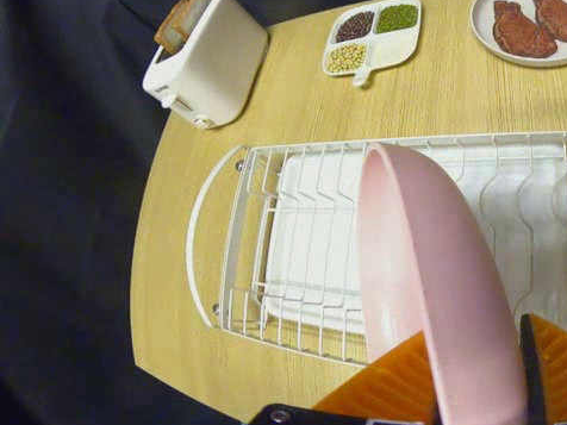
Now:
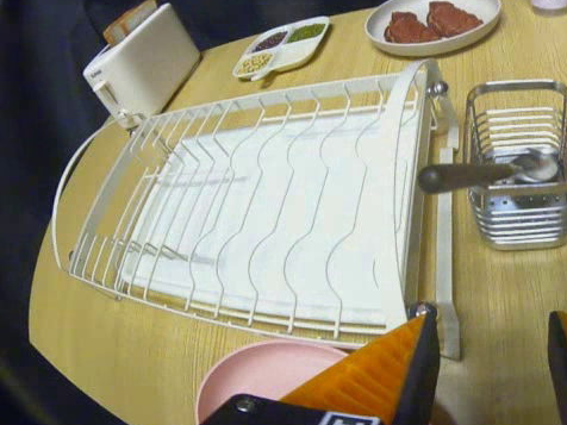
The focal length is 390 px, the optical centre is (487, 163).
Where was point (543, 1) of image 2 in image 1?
out of view
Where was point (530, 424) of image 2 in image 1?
out of view
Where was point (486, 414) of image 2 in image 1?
out of view
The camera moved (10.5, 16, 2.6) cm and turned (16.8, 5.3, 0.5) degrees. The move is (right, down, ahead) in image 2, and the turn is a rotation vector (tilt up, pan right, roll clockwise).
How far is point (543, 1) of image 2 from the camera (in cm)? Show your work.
Same point in image 1: out of view, so can't triangulate
Depth by eye: about 50.8 cm
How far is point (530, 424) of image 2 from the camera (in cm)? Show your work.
Same point in image 1: out of view, so can't triangulate
Depth by eye: about 18.5 cm
